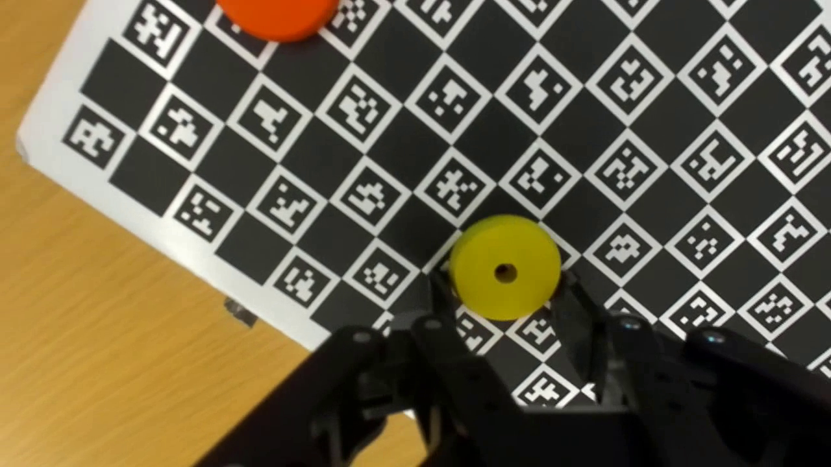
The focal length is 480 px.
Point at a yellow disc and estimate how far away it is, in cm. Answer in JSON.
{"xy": [487, 263], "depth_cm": 15.7}
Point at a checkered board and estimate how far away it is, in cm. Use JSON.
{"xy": [416, 237], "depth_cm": 16.3}
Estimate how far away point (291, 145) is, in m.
0.152
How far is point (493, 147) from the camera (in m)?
0.153
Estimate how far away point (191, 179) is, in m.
0.156
